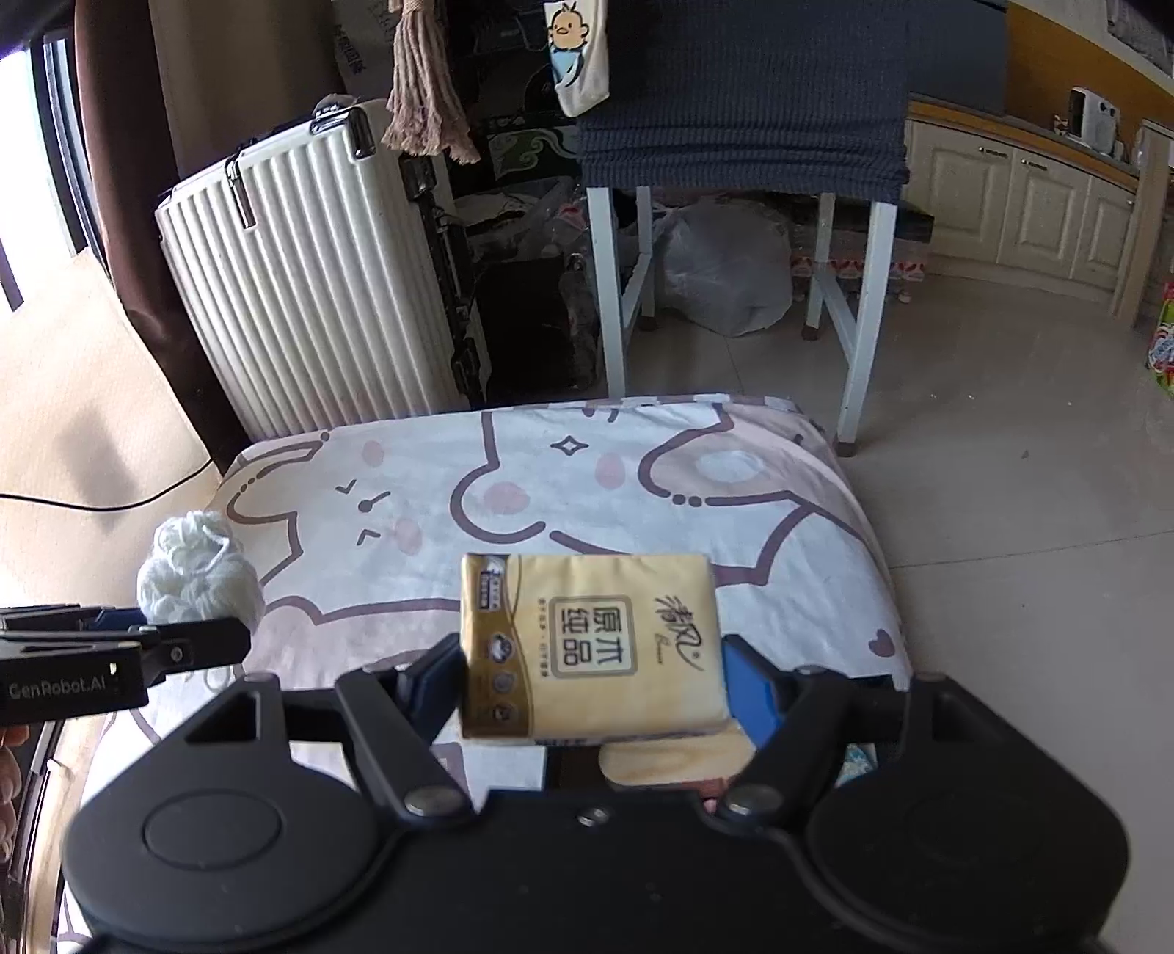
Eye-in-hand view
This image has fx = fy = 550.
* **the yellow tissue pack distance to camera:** 12.8 cm
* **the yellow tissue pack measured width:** 6.5 cm
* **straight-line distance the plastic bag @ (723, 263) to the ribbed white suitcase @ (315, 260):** 73.2 cm
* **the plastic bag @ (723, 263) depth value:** 94.6 cm
